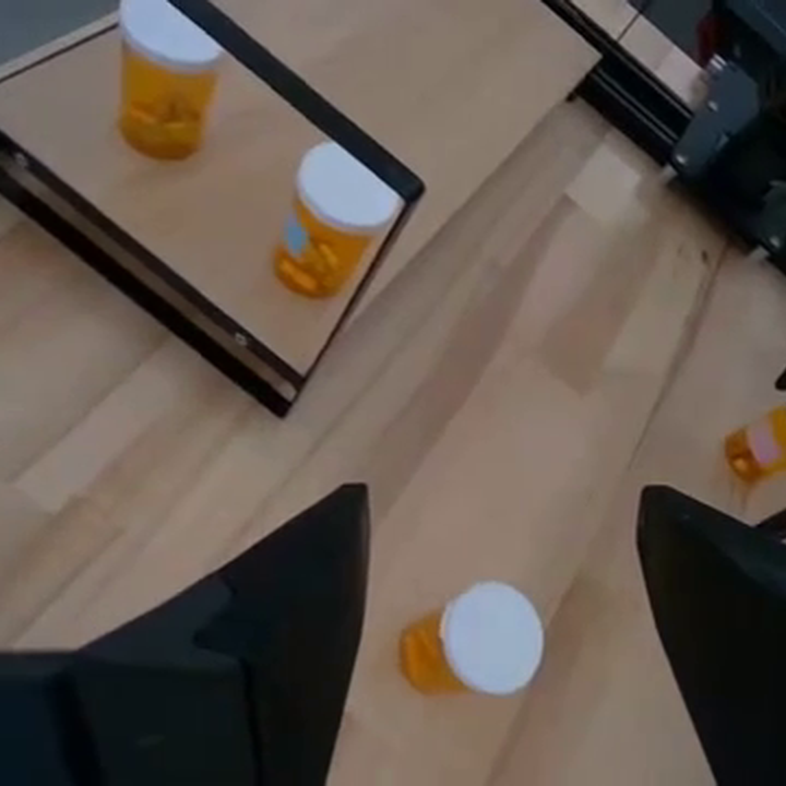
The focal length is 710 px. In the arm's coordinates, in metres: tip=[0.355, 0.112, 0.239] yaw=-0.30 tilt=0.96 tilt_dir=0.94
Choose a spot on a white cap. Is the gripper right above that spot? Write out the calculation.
White cap: pixel (492, 623)
Going straight down, the gripper lands at: (237, 713)
Gap right in the picture ≈ 0.090 m
Gap up in the picture ≈ 0.032 m
Picture right, in the arm's axes = (cos(yaw), sin(yaw)) = (cos(-0.30), sin(-0.30)) = (0.955, -0.296)
Picture up, in the arm's axes = (-sin(yaw), cos(yaw)) = (0.296, 0.955)
Move = gap right × picture right + gap up × picture up = 0.090 × (0.955, -0.296) + 0.032 × (0.296, 0.955) = (0.095, 0.004) m
Target = tip + move = (0.355, 0.112) + (0.095, 0.004) = (0.450, 0.116) m
Length of the move = √(0.095² + 0.004²) = 0.095 m
Lined up (within 0.02 m)? 0.095 ≥ 0.02, so no
